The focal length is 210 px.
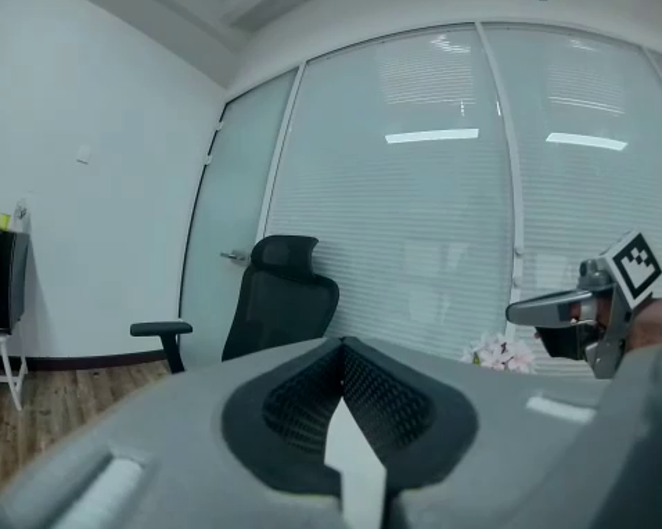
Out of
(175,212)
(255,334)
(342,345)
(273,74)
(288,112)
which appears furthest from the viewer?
(175,212)

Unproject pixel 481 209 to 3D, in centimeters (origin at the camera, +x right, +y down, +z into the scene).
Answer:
(51.9, -17.9, 60.5)

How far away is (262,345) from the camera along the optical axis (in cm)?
79.0

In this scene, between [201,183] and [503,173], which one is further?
[201,183]

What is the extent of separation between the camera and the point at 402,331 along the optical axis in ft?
2.388

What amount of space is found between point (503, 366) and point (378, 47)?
151.7 cm

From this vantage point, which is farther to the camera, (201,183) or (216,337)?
(201,183)

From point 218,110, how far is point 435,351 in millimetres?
2372

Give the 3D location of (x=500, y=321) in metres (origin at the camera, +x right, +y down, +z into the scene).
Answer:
(0.549, 0.204, 0.565)

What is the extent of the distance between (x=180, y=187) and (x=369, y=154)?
152.8cm

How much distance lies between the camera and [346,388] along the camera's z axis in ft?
0.349

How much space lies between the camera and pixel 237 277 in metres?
1.177

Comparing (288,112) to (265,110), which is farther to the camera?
(265,110)

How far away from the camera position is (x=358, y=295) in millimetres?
818

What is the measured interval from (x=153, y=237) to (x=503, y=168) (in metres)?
2.125

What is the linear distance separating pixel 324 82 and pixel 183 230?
60.52 inches

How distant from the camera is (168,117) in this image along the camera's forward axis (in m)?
1.172

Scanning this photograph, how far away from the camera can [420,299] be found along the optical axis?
2.304 ft

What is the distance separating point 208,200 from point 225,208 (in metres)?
0.291

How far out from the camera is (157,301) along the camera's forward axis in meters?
1.425

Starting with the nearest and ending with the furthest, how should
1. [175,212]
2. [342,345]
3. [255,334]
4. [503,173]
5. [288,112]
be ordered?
[342,345]
[503,173]
[255,334]
[288,112]
[175,212]

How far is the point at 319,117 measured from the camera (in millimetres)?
959

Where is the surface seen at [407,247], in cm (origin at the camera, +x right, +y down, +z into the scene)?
(28.0, -6.0, 73.1)
